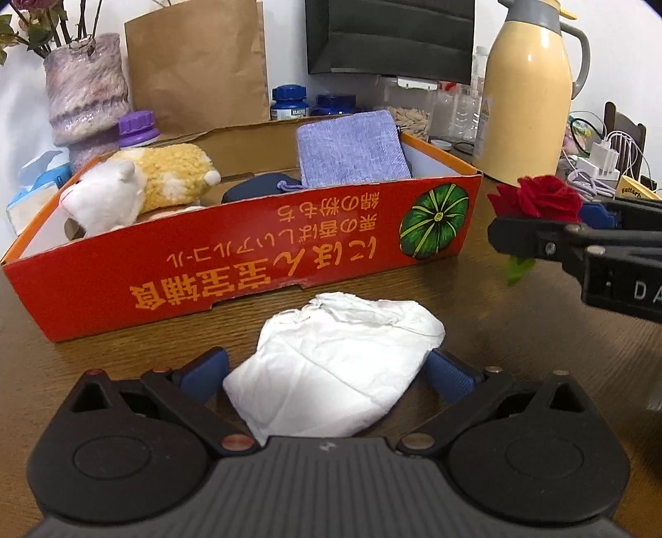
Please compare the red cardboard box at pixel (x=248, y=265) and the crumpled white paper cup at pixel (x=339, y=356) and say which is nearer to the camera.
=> the crumpled white paper cup
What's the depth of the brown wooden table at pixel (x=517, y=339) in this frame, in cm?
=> ~16.4 cm
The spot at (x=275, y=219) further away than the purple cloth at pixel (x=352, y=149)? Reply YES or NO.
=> NO
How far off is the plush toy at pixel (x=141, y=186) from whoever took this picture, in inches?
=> ~7.3 in
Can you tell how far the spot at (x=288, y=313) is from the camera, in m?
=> ~0.161 m
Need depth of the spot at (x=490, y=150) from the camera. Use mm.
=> ~368 mm
